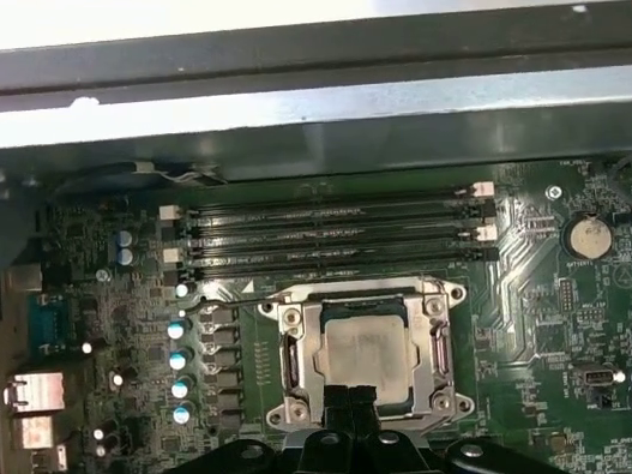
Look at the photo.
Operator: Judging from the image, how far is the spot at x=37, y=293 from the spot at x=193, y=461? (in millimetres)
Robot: 171 millimetres
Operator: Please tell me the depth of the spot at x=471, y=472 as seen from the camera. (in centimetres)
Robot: 10.3 centimetres
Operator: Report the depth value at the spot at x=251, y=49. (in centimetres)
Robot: 8.8 centimetres
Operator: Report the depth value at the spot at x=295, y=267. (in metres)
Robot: 0.237 metres
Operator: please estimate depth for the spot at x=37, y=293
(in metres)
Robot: 0.236 metres
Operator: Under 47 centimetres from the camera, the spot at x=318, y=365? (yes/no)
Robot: yes
